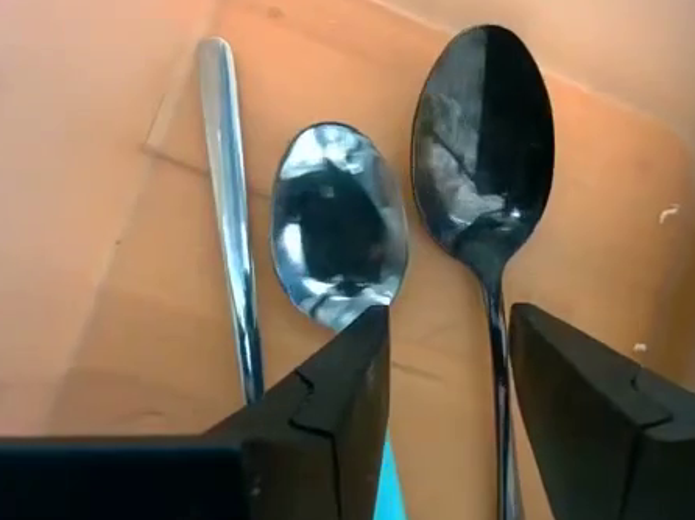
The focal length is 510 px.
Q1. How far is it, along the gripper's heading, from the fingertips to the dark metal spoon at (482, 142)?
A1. ~41 millimeters

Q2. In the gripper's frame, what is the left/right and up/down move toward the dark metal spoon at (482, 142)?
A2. right 8 millimeters, up 34 millimeters

